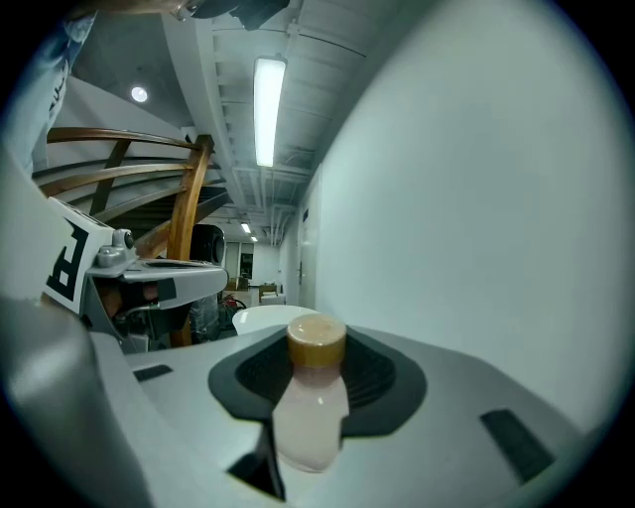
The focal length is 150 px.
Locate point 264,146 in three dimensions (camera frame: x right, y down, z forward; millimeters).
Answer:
(-426, -819, 1002)

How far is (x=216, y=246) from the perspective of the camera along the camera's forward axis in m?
1.708

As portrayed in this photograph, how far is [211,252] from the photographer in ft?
5.129

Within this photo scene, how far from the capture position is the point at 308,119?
975 millimetres

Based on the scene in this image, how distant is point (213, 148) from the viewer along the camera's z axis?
3.297ft

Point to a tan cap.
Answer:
(316, 340)

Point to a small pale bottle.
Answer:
(310, 414)

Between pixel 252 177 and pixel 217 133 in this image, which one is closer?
pixel 217 133

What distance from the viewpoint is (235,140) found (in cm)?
113.3

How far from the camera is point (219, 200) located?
1.592m

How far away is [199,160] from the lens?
32.00 inches

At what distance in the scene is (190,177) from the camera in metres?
0.785

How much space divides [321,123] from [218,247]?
6.035 feet

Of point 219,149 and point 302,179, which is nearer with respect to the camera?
point 219,149

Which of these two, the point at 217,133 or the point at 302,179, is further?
the point at 302,179

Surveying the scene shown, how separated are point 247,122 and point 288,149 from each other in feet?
1.548

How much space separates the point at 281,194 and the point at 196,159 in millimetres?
1413

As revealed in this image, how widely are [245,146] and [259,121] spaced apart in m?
0.595

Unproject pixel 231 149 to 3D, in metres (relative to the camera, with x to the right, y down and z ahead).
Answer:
(-0.883, -1.029, 1.226)
